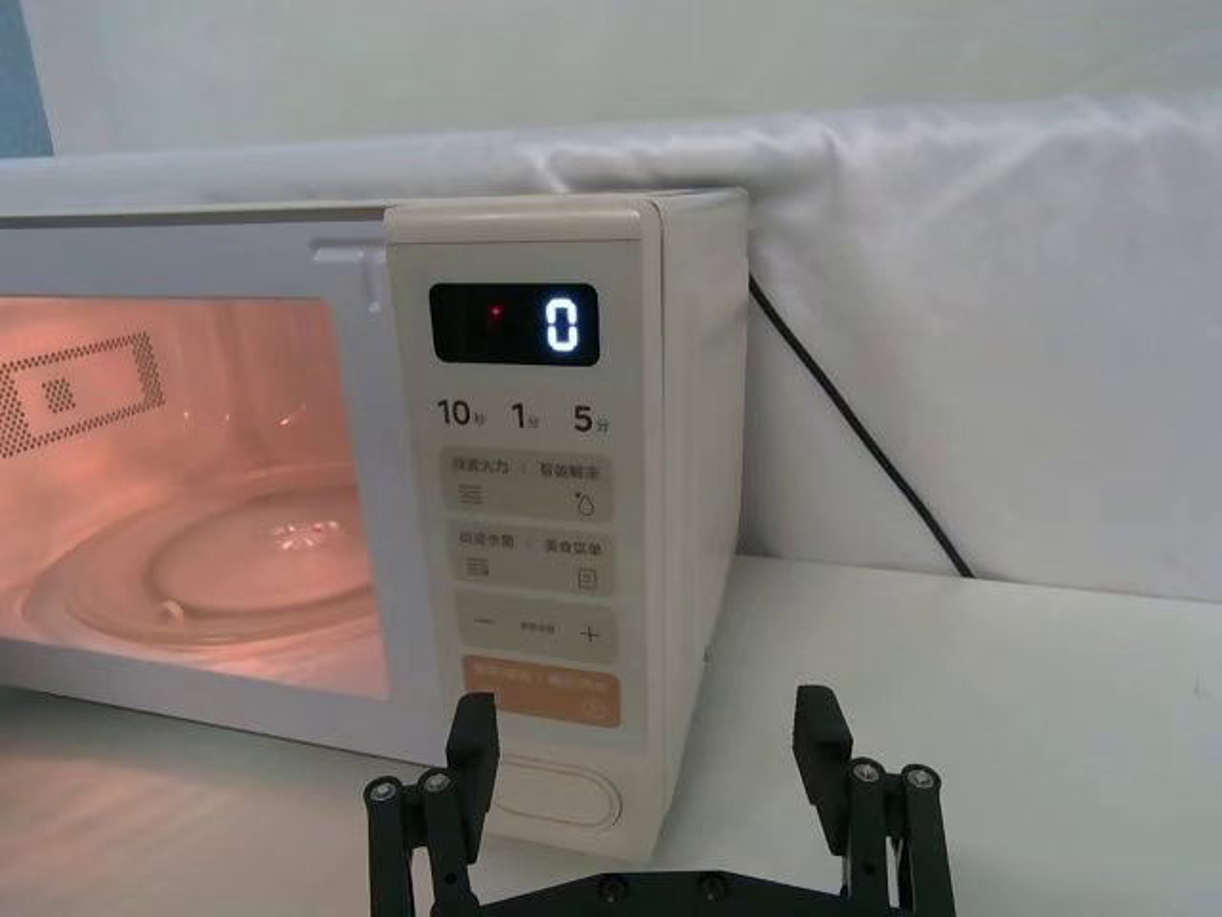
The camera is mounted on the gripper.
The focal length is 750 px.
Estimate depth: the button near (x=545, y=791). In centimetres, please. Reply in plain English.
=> 28.4 cm from the camera.
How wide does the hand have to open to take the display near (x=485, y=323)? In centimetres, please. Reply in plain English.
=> My estimate is 2.3 cm.
